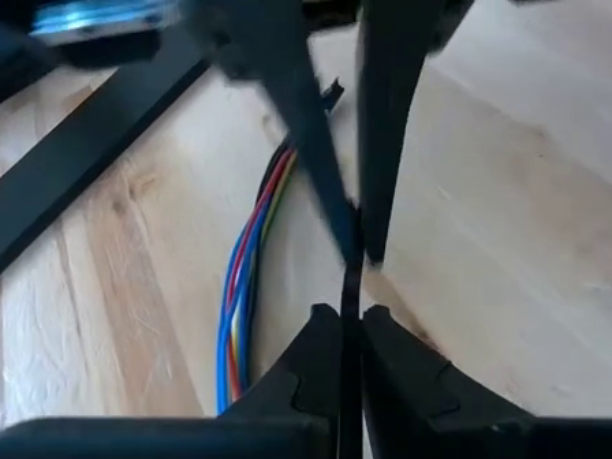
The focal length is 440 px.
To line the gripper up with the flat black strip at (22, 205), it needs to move 184 millimetres to the left.
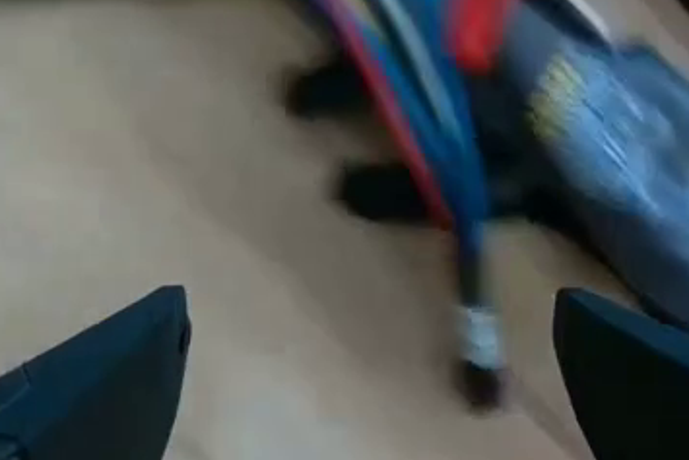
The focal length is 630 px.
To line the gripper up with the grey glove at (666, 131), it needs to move 90 millimetres to the right.
